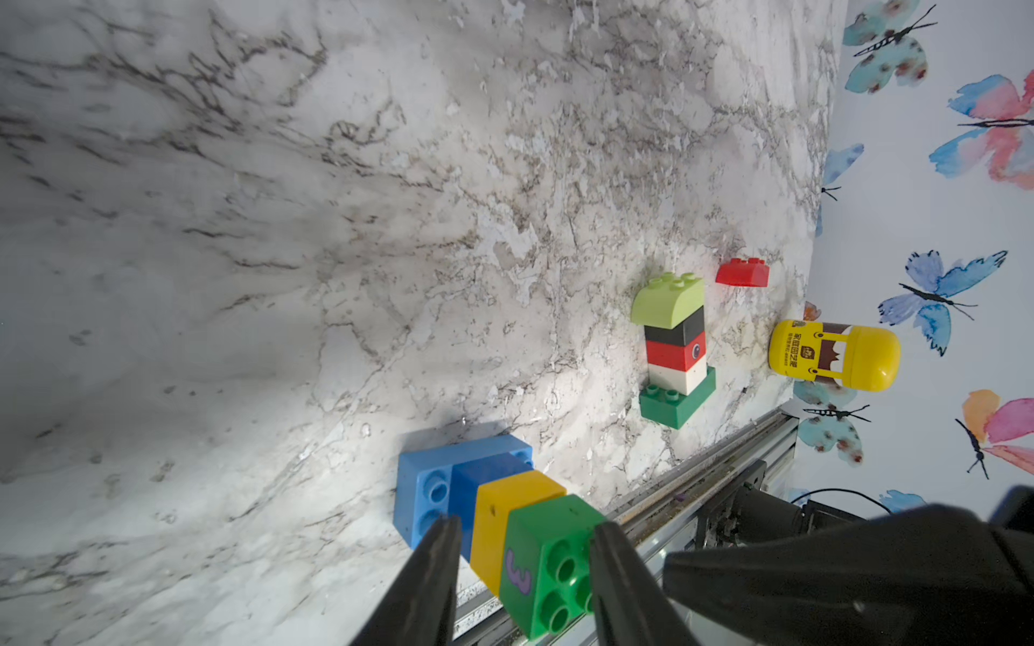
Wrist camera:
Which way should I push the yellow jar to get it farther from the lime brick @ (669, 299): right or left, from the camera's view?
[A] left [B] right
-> [B] right
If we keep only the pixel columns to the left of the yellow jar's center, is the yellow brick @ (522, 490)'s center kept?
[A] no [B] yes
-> [B] yes
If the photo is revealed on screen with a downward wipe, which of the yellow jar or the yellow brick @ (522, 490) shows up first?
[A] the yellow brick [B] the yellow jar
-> [B] the yellow jar
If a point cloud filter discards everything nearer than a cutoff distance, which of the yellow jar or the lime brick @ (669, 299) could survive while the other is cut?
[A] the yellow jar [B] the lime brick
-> [A] the yellow jar
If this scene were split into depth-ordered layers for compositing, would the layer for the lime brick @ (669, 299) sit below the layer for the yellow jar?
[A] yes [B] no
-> [B] no
